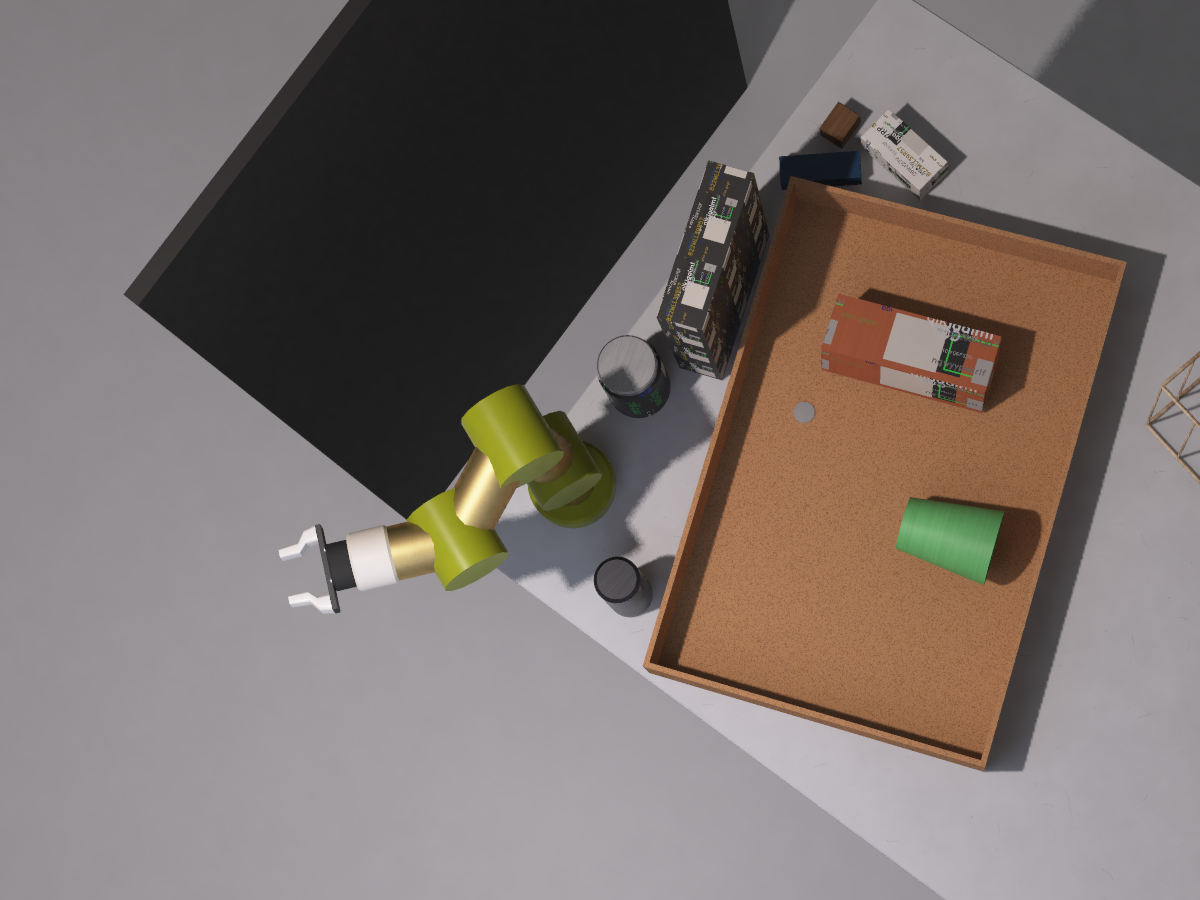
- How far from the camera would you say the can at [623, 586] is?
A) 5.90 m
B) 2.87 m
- B)
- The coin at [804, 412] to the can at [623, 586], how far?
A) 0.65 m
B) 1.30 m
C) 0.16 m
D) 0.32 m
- D)
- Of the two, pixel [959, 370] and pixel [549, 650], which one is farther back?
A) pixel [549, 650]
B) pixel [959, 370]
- A)
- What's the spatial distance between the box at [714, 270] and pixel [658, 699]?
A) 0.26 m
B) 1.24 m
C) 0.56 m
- B)
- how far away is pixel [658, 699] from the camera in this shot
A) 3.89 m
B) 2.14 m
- A)
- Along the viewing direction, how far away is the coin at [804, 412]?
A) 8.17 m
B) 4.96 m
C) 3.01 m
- C)
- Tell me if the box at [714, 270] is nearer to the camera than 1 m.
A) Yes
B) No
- B)
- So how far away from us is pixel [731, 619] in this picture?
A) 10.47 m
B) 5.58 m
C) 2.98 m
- C)
